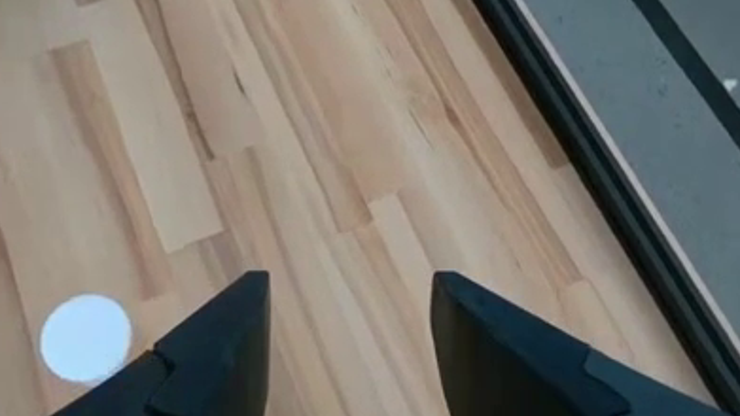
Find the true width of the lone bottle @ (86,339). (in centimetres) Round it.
4
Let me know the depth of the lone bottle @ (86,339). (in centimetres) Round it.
31
